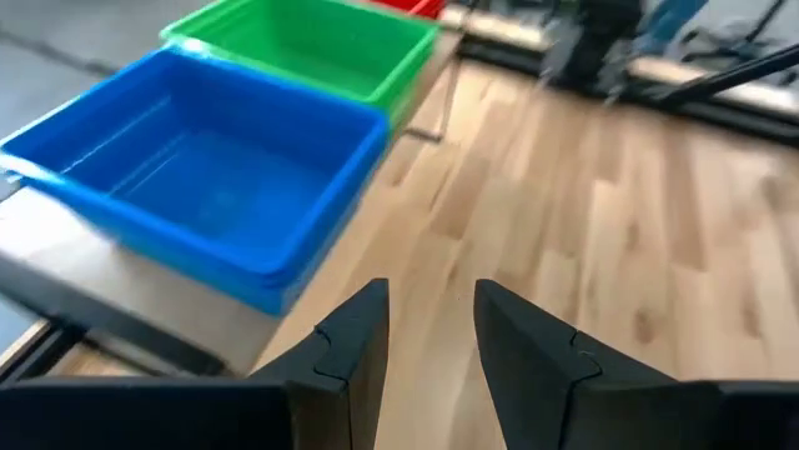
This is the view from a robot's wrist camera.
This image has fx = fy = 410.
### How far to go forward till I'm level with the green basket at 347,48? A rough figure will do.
~11 inches

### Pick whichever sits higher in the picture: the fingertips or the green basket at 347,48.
the green basket at 347,48

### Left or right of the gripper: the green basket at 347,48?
left

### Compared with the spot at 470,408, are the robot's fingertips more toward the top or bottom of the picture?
top

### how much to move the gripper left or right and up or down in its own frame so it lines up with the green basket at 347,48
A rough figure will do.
2 inches to the left / 3 inches up

